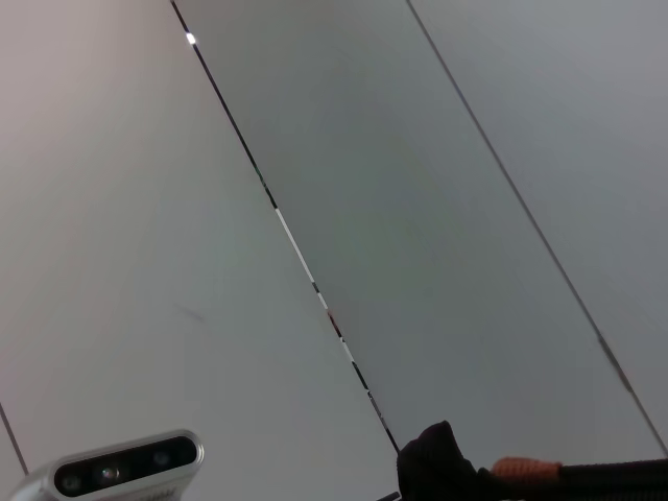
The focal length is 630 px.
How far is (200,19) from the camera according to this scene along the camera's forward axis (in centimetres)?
86.8

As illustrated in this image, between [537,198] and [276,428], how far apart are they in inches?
17.70

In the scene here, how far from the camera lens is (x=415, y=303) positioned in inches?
27.31

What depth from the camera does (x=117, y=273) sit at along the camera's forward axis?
0.782m

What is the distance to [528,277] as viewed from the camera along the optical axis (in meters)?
0.553

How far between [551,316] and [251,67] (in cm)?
48.7

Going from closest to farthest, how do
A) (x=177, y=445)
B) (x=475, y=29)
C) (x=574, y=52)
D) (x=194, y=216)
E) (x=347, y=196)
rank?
(x=177, y=445) < (x=574, y=52) < (x=475, y=29) < (x=347, y=196) < (x=194, y=216)

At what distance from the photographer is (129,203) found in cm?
81.1

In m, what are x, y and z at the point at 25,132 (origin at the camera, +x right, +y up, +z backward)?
(-0.392, 0.150, -0.793)

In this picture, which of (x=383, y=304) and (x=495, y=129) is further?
(x=383, y=304)

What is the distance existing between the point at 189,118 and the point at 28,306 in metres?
0.319

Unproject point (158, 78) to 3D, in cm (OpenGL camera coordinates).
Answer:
(-25.1, 23.8, -87.4)

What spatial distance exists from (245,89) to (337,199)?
21.2cm

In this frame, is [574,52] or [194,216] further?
[194,216]

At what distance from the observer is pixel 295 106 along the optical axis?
2.474ft

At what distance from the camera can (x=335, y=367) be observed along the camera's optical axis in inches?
33.04

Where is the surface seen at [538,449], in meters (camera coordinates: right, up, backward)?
(0.191, -0.191, -0.618)

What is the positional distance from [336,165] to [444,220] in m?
0.168

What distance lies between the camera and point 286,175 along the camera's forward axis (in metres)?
0.824

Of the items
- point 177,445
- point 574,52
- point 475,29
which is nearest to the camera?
point 177,445

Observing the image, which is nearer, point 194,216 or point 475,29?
point 475,29

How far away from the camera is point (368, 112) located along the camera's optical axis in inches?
25.58

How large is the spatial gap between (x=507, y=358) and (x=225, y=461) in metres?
0.365
